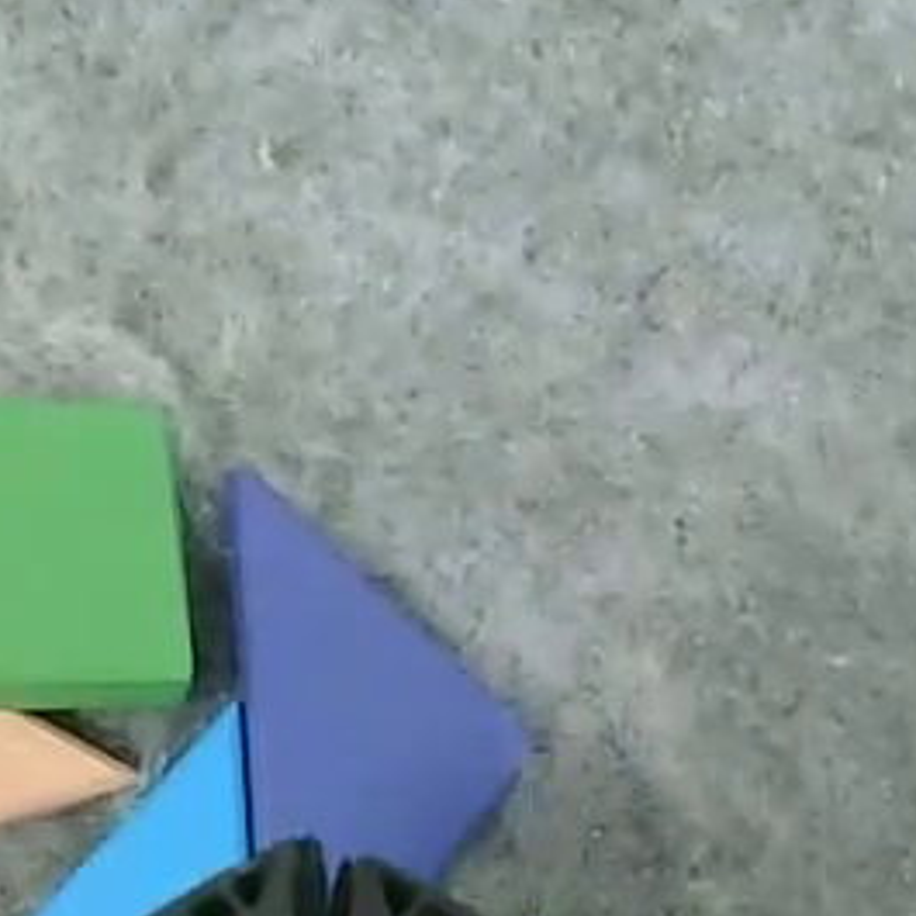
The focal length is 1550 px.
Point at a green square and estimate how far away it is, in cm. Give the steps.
Location: (15, 578)
Edge pixels: (19, 399), (19, 706)
Size in pixels = 706 - 399 = 307 px
True size ≈ 3.5 cm
Distance = focal length × true size / size in pixels = 1550 × 3.5 / 307 = 17.7 cm
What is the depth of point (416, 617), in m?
0.19
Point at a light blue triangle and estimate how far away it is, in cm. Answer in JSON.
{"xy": [184, 834], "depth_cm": 16.8}
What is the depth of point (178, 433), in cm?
18.7
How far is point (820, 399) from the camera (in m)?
0.20
